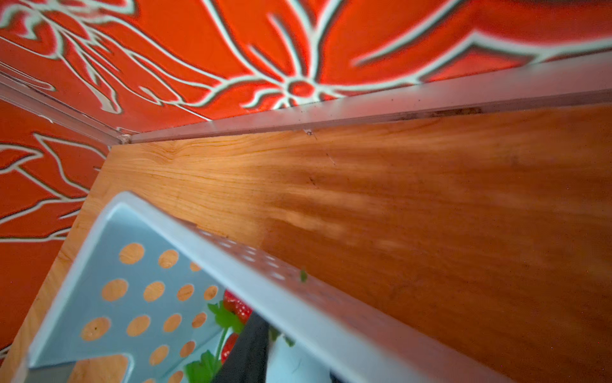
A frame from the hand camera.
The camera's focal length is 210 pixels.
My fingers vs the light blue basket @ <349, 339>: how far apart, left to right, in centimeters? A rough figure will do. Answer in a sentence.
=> The arm's lateral step to align the jaws with the light blue basket @ <349, 339> is 1 cm right.
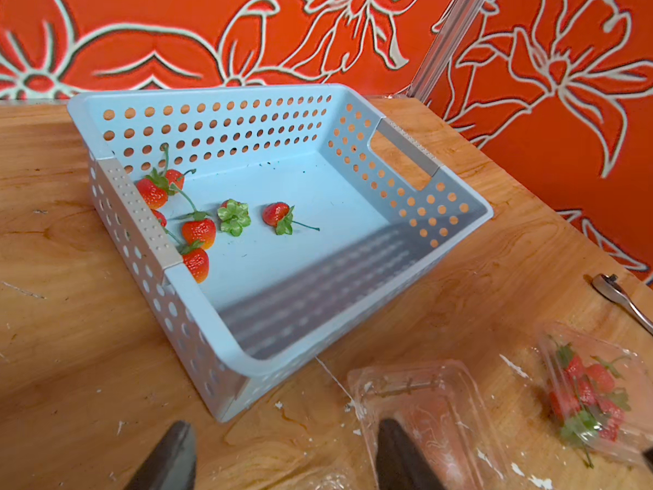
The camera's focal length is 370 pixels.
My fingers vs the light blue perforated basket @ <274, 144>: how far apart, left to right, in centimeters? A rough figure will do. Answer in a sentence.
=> The arm's lateral step to align the jaws with the light blue perforated basket @ <274, 144> is 1 cm left.
